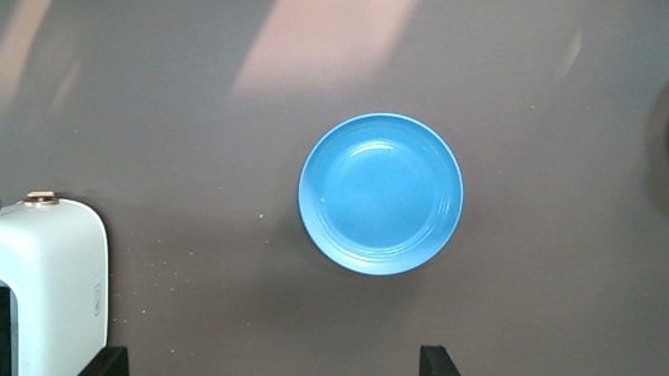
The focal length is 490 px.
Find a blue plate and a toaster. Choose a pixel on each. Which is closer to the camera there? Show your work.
Blue plate: at (380, 181), depth ≈ 61.5 cm
Toaster: at (27, 263), depth ≈ 47.2 cm
Comparison: 47.2 < 61.5
Closer to the camera: toaster
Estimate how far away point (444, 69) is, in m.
0.611
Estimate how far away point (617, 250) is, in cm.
62.4
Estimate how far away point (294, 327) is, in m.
0.639
